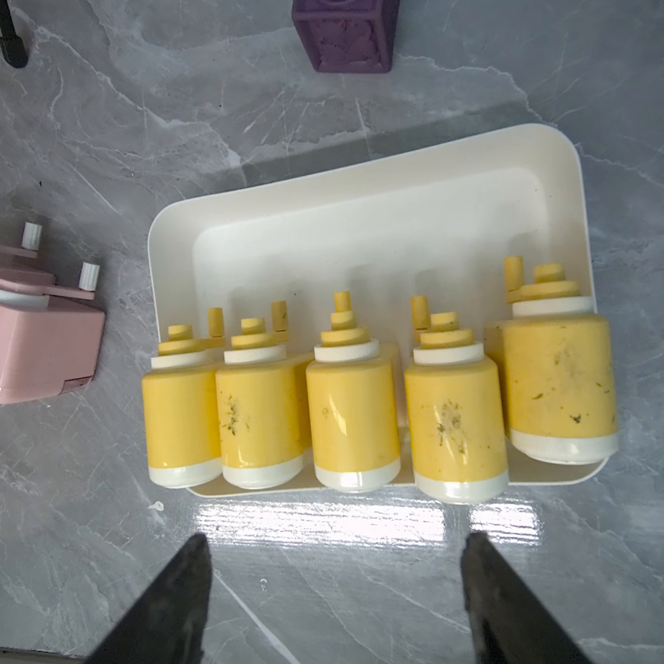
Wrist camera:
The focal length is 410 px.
In gripper coordinates, how is the embossed dark purple cube @ column 344, row 2 offset from the fingertips?
=> right: 0.2cm, up: 13.8cm, forward: 22.4cm
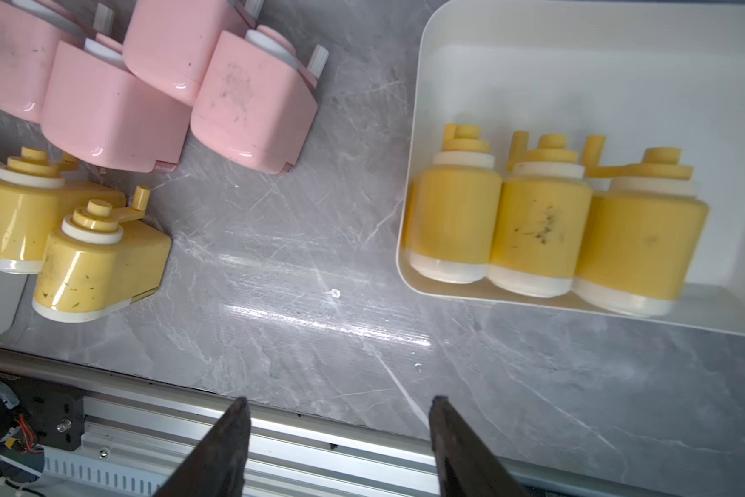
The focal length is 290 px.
In gripper coordinates, how is the white storage box @ column 640, row 73 offset from the fingertips?
=> right: 21.8cm, up: 10.2cm, forward: 18.0cm
